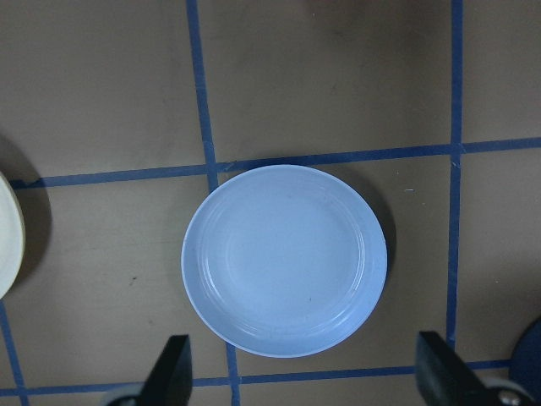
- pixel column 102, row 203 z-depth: 40.1 centimeters.
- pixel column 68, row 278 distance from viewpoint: 42.0 centimeters.
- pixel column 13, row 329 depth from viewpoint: 43.5 centimeters.
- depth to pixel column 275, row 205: 39.0 centimeters.
